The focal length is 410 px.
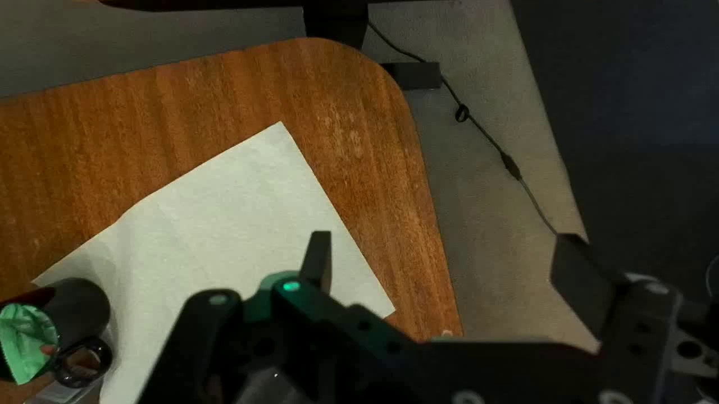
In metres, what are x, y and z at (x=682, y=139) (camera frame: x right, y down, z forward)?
(0.958, -0.191, 1.237)

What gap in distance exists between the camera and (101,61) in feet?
3.98

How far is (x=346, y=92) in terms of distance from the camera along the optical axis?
19.81 inches

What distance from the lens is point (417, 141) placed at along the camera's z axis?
51.3 centimetres

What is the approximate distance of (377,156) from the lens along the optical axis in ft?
1.68

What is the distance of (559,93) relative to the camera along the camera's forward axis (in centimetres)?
122.5

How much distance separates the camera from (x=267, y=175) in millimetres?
500

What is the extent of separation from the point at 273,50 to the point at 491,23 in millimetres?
978

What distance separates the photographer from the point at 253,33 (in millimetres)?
1224

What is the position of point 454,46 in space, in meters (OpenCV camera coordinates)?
(0.278, -0.478, 1.250)

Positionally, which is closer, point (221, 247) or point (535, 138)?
point (221, 247)

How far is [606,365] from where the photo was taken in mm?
78

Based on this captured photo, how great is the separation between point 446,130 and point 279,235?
87.8cm

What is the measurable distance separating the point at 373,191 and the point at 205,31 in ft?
3.23

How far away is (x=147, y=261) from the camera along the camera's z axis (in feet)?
1.62

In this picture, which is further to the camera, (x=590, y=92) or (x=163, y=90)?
(x=590, y=92)

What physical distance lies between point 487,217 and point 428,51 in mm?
541

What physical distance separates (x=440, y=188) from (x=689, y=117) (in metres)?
0.77

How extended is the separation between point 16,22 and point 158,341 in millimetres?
1225

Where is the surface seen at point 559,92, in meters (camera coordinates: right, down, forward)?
(0.585, -0.330, 1.224)

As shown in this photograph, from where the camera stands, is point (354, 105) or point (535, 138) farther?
point (535, 138)
